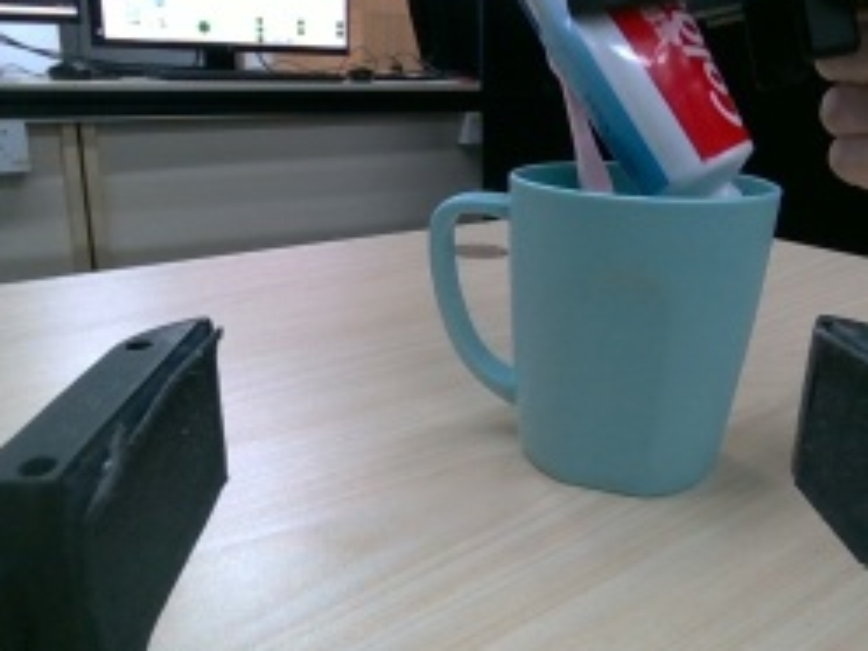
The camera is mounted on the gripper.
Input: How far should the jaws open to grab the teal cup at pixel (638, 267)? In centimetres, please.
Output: 10.8 centimetres
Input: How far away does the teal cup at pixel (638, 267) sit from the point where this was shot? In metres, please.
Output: 0.222 metres
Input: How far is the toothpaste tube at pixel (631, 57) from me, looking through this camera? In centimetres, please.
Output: 23.2 centimetres
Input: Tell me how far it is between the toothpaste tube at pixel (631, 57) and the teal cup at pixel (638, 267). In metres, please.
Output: 0.066 metres
